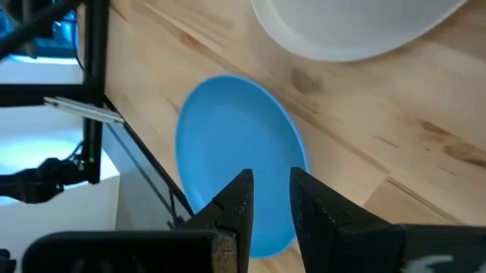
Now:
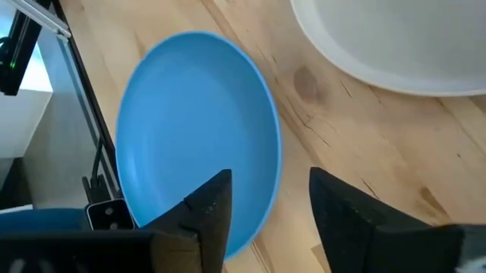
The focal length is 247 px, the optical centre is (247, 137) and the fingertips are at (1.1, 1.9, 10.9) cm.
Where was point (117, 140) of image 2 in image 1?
[182, 182]
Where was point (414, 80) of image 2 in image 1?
[376, 43]
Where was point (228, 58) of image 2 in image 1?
[237, 87]
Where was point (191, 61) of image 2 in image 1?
[213, 101]
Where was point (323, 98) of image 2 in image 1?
[319, 86]
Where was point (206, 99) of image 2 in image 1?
[234, 125]
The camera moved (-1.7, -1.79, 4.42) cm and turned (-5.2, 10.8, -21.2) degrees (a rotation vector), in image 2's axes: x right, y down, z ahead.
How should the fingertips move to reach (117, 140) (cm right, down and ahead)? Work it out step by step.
In image 1: (182, 182)
Lens distortion: small
Without the rotation = (182, 182) rotated by (5.2, -10.8, 21.2) degrees = (122, 125)
Parallax in y = 125 - 140 = -15 px
Pixels from centre = 125 - 137 = -12 px
Depth = (focal length * move down - pixels from centre * move ahead) / parallax = (247 * (-1.79) - (-12) * 4.42) / (-15) = (-442.13 - (-53.04)) / (-15) = -389.09 / (-15) = 25.9 cm
Right of the camera ≈ -13.8 cm
Down from the camera ≈ 0.4 cm
From the fingertips = (right, down, depth) - fingertips = (-13.8, 0.4, 25.9) - (1.1, 1.9, 10.9) = (-14.9, -1.5, 15.0) cm
Between the fingers? no
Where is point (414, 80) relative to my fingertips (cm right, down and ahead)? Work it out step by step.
In image 1: (376, 43)
Lens distortion: small
Without the rotation = (376, 43) rotated by (5.2, -10.8, 21.2) degrees = (352, 69)
Parallax in x = 352 - 414 = -62 px
Pixels from centre = 352 - 247 = 105 px
Depth = (focal length * move right - pixels from centre * move ahead) / parallax = (247 * (-1.7) - 105 * 4.42) / (-62) = (-419.9 - 464.1) / (-62) = -884 / (-62) = 14.3 cm
Right of the camera = (x - centre x) * depth / focal length = (414 - 247) * 14.3 / 247 = 9.7 cm
Down from the camera = (y - centre y) * depth / focal length = (80 - 137) * 14.3 / 247 = -3.3 cm
From the fingertips = (right, down, depth) - fingertips = (9.7, -3.3, 14.3) - (1.1, 1.9, 10.9) = (8.6, -5.2, 3.4) cm
Between the fingers? no
